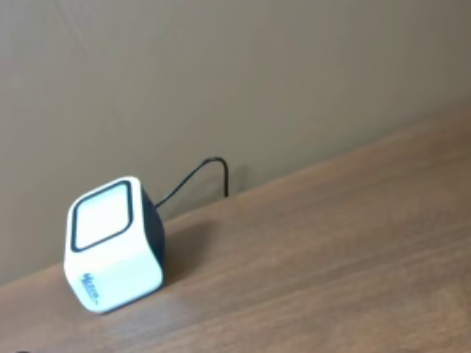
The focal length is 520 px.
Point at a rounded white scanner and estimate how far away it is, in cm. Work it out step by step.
Pixel: (115, 227)
Edges: (64, 268), (161, 223)
Apparent span = √((161 - 64)² + (268 - 223)²) = 107 px
Actual span ≈ 10.4 cm
Depth = focal length × actual span / apparent span = 520 × 10.4 / 107 = 50.5 cm
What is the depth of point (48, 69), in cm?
59.5
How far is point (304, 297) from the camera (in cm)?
41.9
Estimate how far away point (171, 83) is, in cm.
60.5
